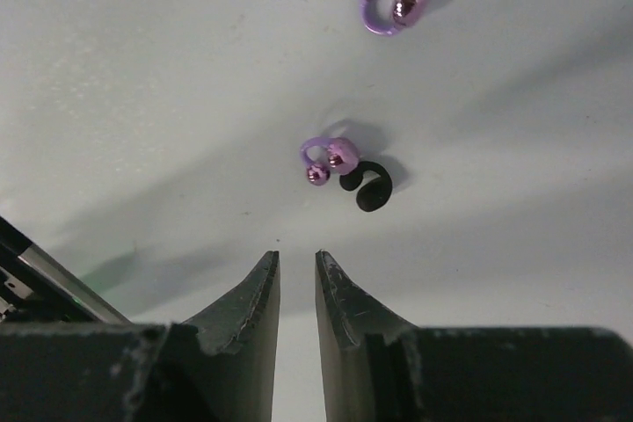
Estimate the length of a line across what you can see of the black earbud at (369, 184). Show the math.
Real size ≈ 2.3 cm
Edges: (355, 168), (385, 203)
Size in pixels = sqrt((385 - 355)^2 + (203 - 168)^2) = 46 px
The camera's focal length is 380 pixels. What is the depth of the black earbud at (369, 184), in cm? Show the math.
Depth = focal length * real size / size in pixels = 380 * 2.3 / 46 = 19.0 cm
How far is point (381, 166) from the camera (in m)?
0.185
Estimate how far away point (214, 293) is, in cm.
28.2
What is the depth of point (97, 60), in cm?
17.9
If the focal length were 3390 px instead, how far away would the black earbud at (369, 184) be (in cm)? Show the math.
Depth = focal length * real size / size in pixels = 3390 * 2.3 / 46 = 169.5 cm
